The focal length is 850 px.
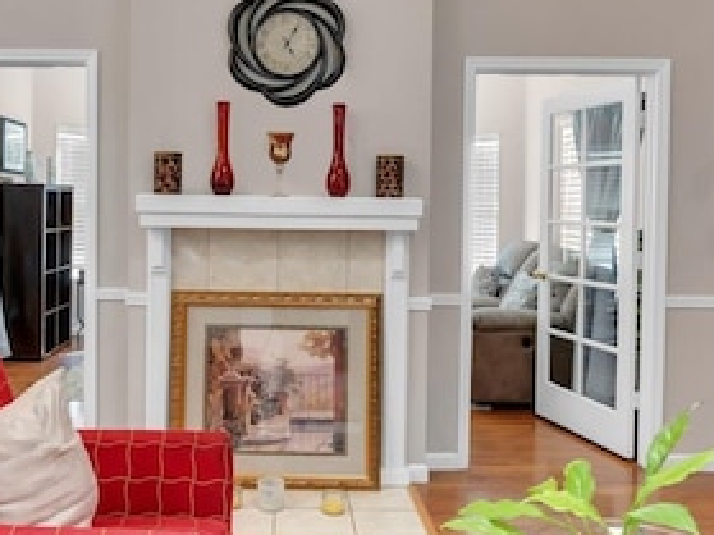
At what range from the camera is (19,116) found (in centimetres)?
688

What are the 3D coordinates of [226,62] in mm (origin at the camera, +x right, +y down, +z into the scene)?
(-592, -920, 3752)

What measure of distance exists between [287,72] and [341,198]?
62cm

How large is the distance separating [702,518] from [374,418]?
139 centimetres

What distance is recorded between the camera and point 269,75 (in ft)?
12.3

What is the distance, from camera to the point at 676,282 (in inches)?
168

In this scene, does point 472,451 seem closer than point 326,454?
No

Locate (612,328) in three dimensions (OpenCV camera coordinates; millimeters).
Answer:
(1298, 308, 4575)

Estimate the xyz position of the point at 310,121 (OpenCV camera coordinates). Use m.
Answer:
(-0.22, -0.66, 3.80)

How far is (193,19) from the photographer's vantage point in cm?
373

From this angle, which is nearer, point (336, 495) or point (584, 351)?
point (336, 495)

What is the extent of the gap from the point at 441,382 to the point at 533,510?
9.60 ft

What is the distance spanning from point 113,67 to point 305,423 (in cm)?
190

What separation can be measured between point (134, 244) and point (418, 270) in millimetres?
1308

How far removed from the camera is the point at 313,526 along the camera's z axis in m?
3.41

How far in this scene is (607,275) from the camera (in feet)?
15.1

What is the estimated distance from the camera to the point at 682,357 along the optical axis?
4310 mm

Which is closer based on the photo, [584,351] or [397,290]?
[397,290]

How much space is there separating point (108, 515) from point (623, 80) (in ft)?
10.8

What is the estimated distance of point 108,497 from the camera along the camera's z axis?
2261mm

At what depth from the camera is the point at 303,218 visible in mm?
3662
